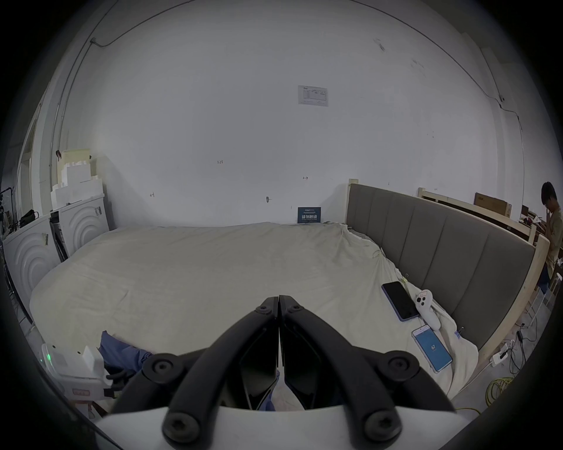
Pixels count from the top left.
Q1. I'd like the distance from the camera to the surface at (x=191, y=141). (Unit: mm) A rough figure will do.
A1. I'd estimate 1011 mm.

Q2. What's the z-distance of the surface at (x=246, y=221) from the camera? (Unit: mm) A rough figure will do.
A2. Maybe 1221 mm.

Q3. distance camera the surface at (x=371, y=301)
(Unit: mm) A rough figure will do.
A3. Depth: 434 mm.

